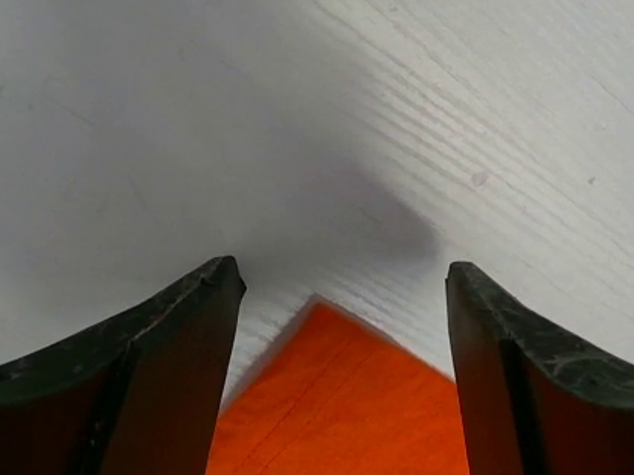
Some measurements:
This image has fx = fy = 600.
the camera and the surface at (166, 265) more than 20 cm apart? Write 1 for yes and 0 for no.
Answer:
0
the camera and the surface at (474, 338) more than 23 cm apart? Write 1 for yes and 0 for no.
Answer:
0
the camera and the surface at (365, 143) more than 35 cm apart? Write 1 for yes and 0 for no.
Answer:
0
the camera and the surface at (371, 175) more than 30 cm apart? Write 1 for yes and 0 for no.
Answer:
0
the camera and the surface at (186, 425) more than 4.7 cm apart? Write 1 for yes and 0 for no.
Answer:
1
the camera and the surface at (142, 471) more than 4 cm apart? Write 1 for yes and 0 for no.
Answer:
1
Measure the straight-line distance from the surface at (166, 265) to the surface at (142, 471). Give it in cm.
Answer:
6.5 cm
